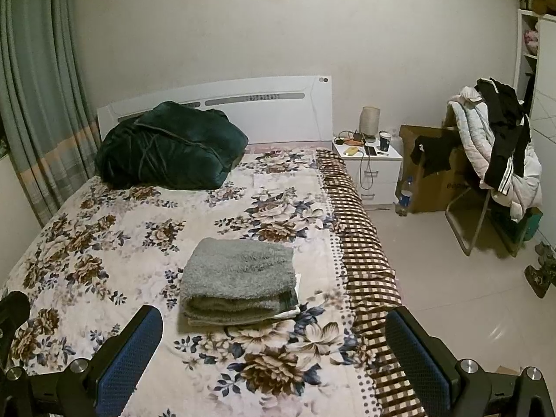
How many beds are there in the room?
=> There is one bed.
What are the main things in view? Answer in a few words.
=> Bed, blankets, nightstand, lamp, chair with clothes, curtain
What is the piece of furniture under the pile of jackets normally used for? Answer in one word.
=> Sitting
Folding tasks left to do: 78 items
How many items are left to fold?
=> There are 78 items left to fold.
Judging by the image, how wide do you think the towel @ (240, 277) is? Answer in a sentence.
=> The towel @ (240, 277) is roughly 304 millimetres across.
